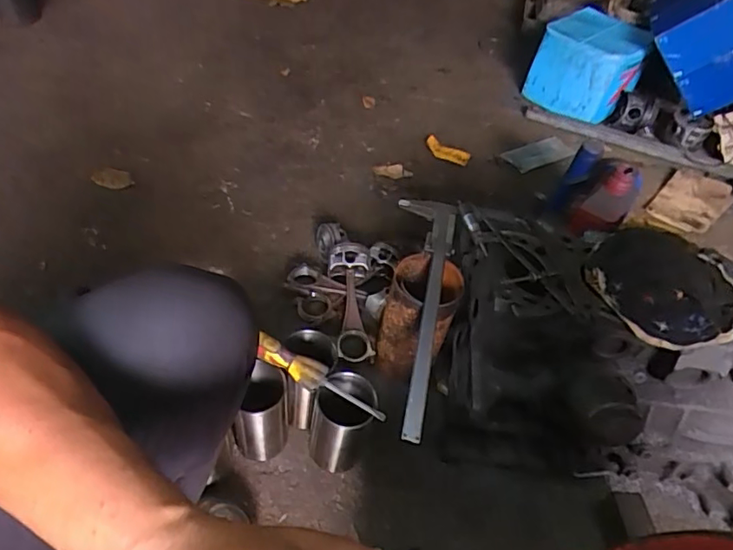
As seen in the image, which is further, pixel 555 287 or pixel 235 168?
pixel 235 168

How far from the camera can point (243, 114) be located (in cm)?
135.5

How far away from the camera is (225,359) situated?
37.9 cm

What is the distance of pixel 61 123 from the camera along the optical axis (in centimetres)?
127.2

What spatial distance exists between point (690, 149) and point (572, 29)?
387 millimetres

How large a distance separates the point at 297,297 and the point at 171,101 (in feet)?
2.45

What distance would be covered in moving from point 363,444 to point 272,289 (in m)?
0.31

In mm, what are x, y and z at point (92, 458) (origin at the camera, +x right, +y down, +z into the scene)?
(-140, 94, 266)

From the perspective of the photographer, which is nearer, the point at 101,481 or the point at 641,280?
the point at 101,481

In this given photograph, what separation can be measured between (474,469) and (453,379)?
0.14 metres

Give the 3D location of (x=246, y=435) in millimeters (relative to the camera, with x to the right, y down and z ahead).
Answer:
(-152, 203, 673)

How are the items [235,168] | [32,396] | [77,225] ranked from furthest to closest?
[235,168] > [77,225] > [32,396]

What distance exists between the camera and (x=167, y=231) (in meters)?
1.04

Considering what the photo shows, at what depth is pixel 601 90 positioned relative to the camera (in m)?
1.31

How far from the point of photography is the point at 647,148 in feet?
4.36

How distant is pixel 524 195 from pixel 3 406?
109.0cm

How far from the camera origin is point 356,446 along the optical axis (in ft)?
2.66

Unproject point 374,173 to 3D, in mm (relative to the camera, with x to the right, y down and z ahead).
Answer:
(16, -228, 1215)

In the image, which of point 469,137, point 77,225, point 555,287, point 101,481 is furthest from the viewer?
point 469,137

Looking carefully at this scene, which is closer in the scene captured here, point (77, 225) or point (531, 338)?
point (531, 338)

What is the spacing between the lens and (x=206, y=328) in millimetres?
370

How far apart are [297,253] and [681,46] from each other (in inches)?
36.25

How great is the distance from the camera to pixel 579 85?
1326 mm
